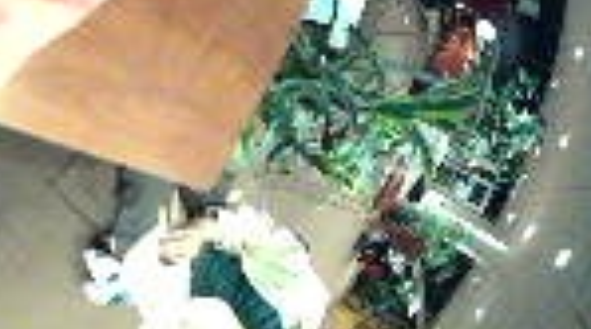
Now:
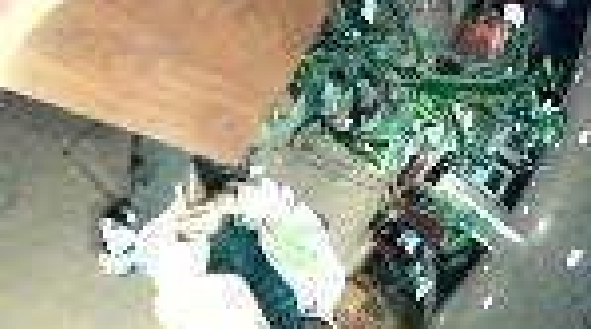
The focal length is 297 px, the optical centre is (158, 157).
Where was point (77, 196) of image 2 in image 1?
[60, 227]
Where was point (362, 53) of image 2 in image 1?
[330, 80]
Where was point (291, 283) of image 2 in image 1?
[275, 304]
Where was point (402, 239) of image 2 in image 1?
[388, 258]
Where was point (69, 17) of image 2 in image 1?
[51, 58]
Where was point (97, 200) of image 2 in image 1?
[80, 231]
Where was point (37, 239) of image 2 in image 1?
[21, 270]
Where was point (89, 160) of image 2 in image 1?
[70, 192]
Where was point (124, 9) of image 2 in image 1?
[100, 50]
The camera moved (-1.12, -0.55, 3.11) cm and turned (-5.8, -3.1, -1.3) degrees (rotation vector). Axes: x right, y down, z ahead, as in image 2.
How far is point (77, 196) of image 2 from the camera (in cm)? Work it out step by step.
Same point in image 1: (60, 227)
Lens distortion: small
Corrected for the turn = (60, 227) rotated by (5.8, 3.1, 1.3) degrees = (78, 193)
Parallax in y = 193 - 196 = -3 px, too small to triangulate
Estimated depth ≈ 129.5 cm
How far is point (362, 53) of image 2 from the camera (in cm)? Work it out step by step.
Same point in image 1: (330, 80)
Lens distortion: too large to triangulate
Estimated depth ≈ 62.0 cm
